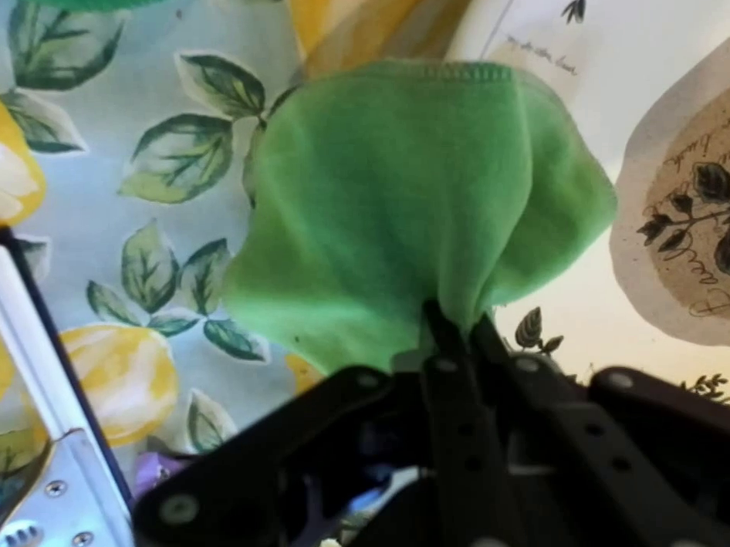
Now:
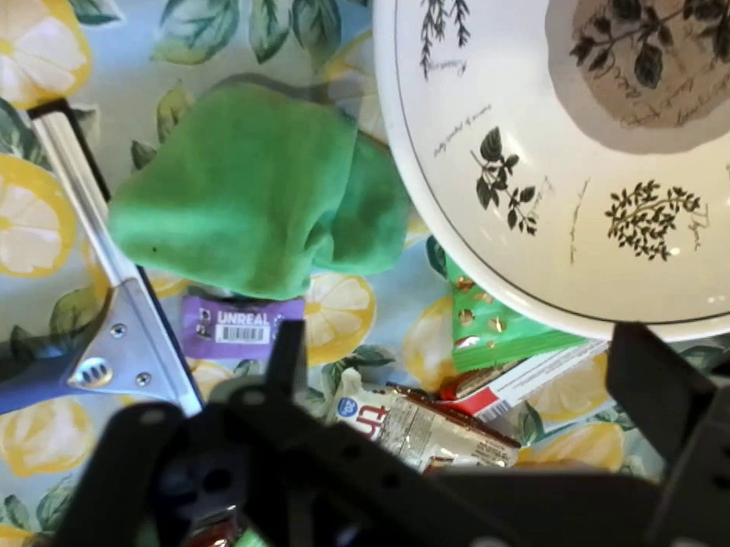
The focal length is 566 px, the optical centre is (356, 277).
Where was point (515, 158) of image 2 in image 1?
[558, 340]
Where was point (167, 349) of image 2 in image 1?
[116, 505]
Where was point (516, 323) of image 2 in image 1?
hidden
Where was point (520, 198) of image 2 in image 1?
hidden
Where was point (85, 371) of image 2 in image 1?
[9, 535]
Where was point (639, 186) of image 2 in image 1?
[702, 379]
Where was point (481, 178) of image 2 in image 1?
hidden
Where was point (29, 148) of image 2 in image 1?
out of view
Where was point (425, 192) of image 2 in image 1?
hidden
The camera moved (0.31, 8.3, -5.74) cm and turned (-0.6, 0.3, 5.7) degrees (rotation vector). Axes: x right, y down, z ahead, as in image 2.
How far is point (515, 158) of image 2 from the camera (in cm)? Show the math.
In image 1: (558, 340)
Lens distortion: small
Corrected for the turn = (558, 340) rotated by (0.6, -0.3, -5.7) degrees = (559, 314)
Shift in y = 314 - 158 = 156 px
Pixels from centre = 314 - 277 = 37 px
Depth = (focal length * move down - pixels from centre * move ahead) / shift = (566 * 8.3 - 37 * (-5.74)) / 156 = (4697.8 - (-212.38)) / 156 = 4910.18 / 156 = 31.5 cm
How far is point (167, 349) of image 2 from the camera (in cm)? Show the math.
In image 1: (116, 505)
Lens distortion: small
Corrected for the turn = (116, 505) rotated by (0.6, -0.3, -5.7) degrees = (137, 521)
Shift in y = 521 - 349 = 172 px
Pixels from centre = 521 - 277 = 244 px
Depth = (focal length * move down - pixels from centre * move ahead) / shift = (566 * 8.3 - 244 * (-5.74)) / 172 = (4697.8 - (-1400.56)) / 172 = 6098.36 / 172 = 35.5 cm
